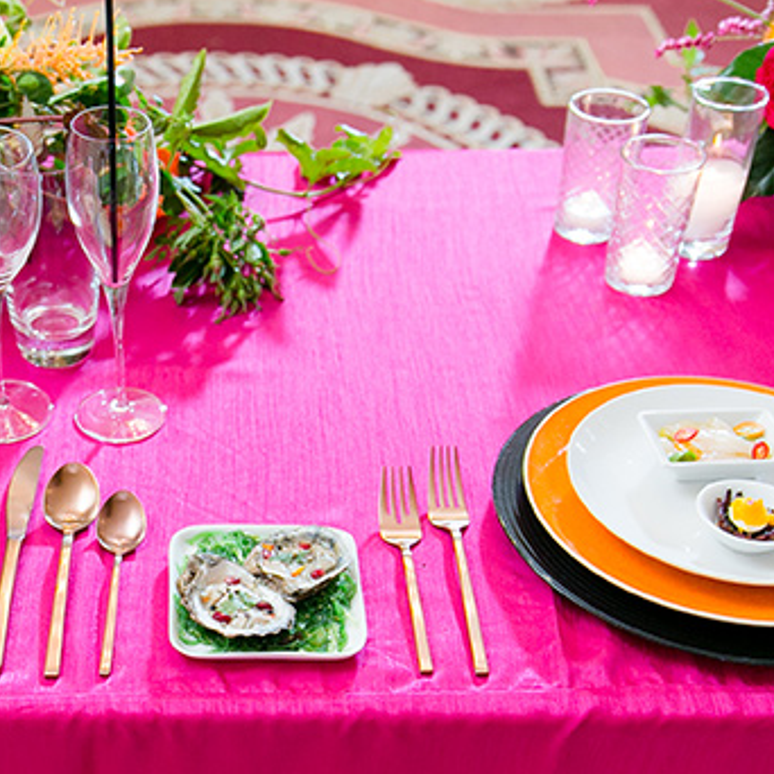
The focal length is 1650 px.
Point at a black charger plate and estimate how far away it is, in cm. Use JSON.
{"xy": [702, 628], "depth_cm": 105.9}
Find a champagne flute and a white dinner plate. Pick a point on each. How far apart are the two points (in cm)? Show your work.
Champagne flute: at (114, 250), depth ≈ 118.5 cm
White dinner plate: at (689, 537), depth ≈ 111.1 cm
Difference across the image ≈ 44.3 cm
Depth difference = 118.5 - 111.1 = 7.4 cm
Total distance = √(difference across the image² + depth difference²) = √(44.3² + 7.4²) = 44.9 cm
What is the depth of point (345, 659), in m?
1.06
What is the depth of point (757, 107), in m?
1.39
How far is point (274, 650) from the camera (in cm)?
106.5
